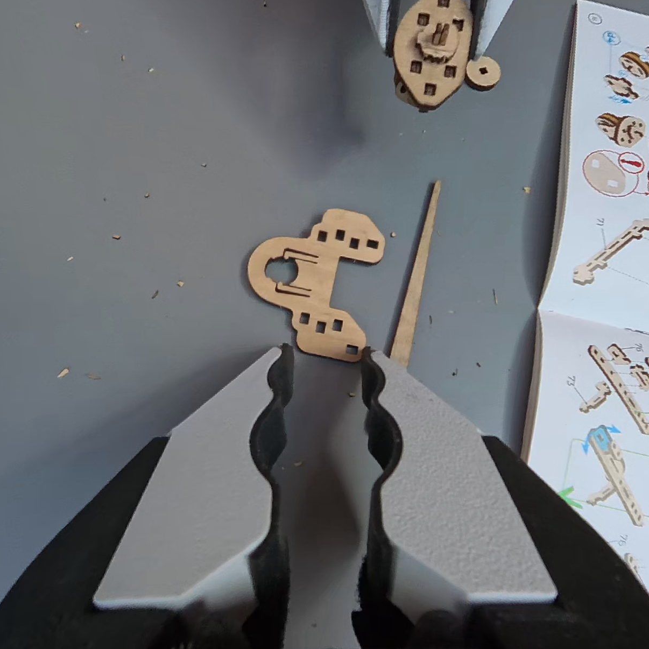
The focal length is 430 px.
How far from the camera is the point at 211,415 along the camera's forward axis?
100 mm

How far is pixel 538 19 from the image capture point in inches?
8.49

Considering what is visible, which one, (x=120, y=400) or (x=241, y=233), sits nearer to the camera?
(x=120, y=400)

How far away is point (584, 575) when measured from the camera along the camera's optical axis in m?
0.060

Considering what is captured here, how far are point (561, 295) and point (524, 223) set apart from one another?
0.034 m

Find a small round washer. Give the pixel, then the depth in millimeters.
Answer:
(483, 74), 204 millimeters

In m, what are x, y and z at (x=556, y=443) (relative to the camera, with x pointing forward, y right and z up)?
(0.146, 0.082, -0.043)

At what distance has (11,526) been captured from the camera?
13.5 cm

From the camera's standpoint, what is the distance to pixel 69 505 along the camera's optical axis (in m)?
0.138

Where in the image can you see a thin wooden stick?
(417, 273)

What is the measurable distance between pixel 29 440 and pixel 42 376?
22 millimetres

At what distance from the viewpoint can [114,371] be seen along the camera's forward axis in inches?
6.08

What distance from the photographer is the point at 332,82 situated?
19.9 centimetres

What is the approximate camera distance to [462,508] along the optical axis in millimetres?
72

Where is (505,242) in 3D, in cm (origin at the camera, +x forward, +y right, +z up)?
(17.8, 7.3, 3.0)

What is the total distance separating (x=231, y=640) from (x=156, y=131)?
0.610 feet

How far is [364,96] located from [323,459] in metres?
0.151
